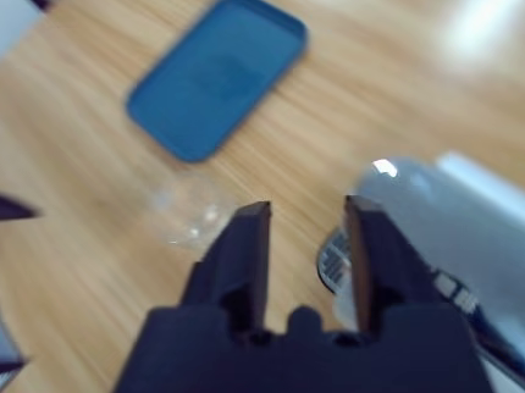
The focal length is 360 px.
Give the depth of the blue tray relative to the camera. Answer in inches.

It's 18.5 in away.

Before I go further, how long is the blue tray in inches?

Estimated 9.2 in.

